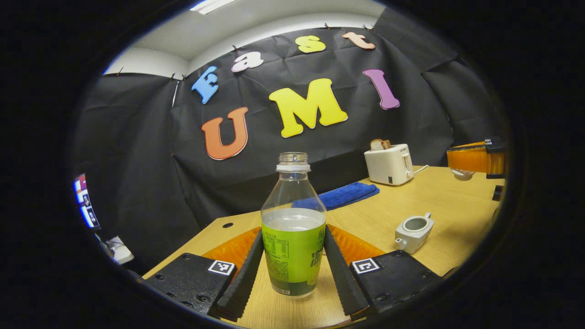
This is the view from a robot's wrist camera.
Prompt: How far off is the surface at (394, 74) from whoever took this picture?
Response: 526 mm.

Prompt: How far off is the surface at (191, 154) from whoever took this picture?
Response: 676 mm.

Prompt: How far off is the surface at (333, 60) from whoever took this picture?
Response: 601 mm.

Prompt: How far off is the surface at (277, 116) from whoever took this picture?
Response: 648 mm.

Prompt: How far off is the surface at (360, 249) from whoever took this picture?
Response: 87 mm.

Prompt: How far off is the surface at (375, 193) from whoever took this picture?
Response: 444 mm.

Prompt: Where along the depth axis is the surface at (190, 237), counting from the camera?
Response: 567 mm.

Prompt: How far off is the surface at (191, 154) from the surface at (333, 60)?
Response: 1019 mm.

